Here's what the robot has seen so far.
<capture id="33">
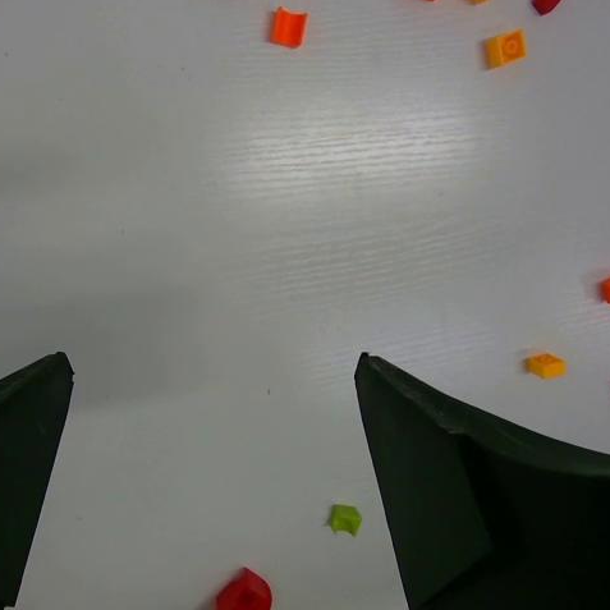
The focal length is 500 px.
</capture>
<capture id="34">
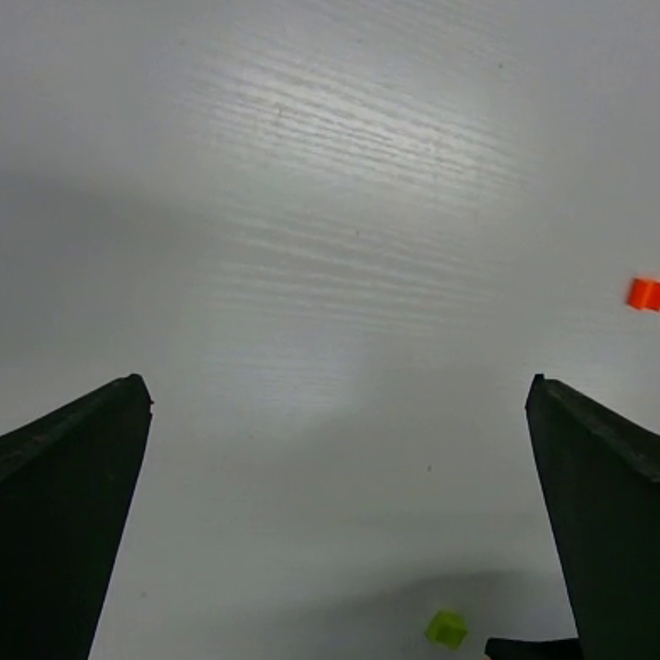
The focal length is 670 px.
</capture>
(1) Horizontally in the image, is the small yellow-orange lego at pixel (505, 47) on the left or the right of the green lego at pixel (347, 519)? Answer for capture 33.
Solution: Right
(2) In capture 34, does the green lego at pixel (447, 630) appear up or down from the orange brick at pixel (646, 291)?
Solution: Down
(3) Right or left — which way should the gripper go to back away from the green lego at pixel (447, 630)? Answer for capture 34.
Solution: Left
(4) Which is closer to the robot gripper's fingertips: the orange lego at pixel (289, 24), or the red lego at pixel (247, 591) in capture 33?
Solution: The orange lego
